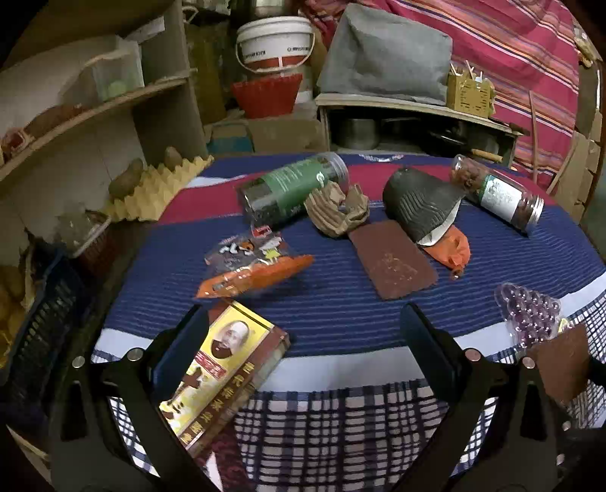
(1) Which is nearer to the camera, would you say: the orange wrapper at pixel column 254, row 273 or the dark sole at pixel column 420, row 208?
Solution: the orange wrapper
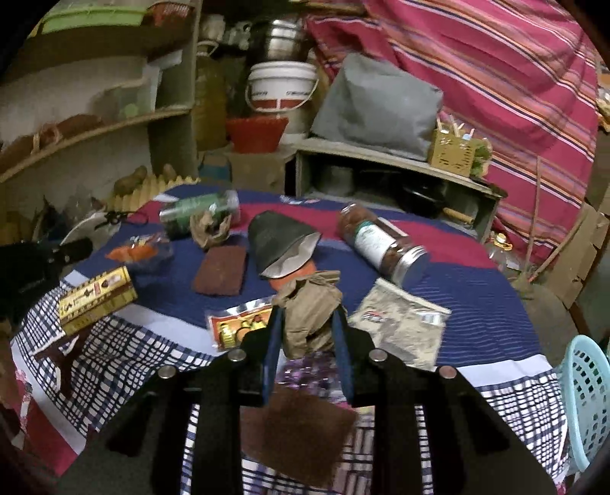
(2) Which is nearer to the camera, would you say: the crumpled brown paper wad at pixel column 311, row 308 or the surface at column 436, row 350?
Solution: the crumpled brown paper wad at pixel column 311, row 308
